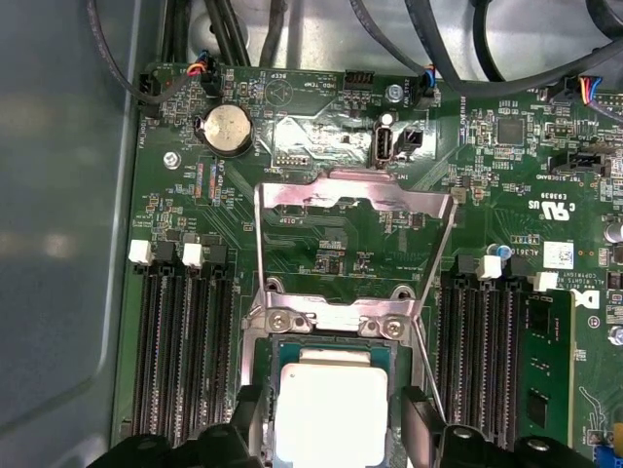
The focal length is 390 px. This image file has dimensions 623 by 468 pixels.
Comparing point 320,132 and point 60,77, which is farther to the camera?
point 320,132

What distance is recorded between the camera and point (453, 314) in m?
0.160

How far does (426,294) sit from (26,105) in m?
0.153

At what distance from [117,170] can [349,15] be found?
0.424 ft

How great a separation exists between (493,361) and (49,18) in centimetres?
19.6

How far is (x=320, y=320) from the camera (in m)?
0.158

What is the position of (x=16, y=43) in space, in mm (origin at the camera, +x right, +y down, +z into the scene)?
(-76, -51, 100)

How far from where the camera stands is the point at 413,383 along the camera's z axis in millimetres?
159

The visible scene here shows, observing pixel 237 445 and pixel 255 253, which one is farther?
pixel 255 253

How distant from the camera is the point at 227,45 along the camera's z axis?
18.1 centimetres

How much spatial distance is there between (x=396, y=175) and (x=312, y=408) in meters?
0.102

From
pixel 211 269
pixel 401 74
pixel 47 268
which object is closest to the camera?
pixel 47 268

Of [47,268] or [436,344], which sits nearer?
[47,268]

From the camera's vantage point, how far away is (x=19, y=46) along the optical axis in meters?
0.101

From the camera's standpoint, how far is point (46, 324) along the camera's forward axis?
0.119 m

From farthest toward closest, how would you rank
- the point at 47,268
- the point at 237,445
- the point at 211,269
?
the point at 211,269 → the point at 47,268 → the point at 237,445

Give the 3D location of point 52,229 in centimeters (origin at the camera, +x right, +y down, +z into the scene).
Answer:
(-8.0, -0.3, 11.9)

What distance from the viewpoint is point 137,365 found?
0.159 m

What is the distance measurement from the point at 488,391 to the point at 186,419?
0.125 meters

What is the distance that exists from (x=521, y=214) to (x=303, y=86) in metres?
0.110

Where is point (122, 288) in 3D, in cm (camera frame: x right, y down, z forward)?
(-7.8, 2.1, 16.1)

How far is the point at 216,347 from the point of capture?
0.159 meters

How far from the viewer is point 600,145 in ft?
0.540
